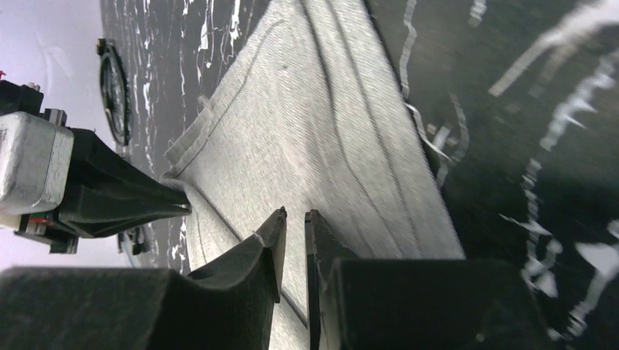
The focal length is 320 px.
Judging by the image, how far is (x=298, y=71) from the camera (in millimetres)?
152

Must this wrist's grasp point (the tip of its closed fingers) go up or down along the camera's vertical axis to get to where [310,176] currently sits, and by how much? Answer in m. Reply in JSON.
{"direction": "up", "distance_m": 0.018}

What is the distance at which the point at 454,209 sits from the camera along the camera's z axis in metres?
0.106

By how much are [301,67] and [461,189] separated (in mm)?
91

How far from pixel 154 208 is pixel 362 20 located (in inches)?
8.72

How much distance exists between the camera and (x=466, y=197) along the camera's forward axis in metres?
0.102

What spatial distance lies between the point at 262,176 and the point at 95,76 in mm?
534

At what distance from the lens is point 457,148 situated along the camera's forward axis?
10.2 centimetres

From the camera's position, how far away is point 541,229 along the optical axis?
0.087 metres

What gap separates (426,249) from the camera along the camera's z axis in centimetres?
11.7

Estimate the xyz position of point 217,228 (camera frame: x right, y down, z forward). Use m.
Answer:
(-0.075, 0.041, 0.256)

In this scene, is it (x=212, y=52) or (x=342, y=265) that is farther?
(x=212, y=52)

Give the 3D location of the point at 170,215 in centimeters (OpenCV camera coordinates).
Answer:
(-12.5, 3.3, 28.2)

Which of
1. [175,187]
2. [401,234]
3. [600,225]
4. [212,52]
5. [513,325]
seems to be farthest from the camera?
[175,187]

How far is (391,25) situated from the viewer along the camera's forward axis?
0.113 meters

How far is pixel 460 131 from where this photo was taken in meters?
0.101

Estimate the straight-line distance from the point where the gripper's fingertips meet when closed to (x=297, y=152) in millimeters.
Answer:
34

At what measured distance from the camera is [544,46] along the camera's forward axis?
3.18 inches

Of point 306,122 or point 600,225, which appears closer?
point 600,225

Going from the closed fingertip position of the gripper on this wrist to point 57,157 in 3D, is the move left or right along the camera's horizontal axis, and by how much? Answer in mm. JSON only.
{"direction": "left", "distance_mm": 116}

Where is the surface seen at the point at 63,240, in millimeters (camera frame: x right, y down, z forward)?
(-190, 48, 241)

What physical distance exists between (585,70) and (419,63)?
0.148ft

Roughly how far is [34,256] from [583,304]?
2.736 feet

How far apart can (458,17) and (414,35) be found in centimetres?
1.5

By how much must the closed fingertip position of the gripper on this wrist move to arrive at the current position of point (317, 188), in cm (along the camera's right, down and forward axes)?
(1.1, -1.2, 1.0)

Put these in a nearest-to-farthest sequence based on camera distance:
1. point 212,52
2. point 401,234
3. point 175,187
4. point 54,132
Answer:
point 401,234, point 54,132, point 212,52, point 175,187

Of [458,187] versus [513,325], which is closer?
[513,325]
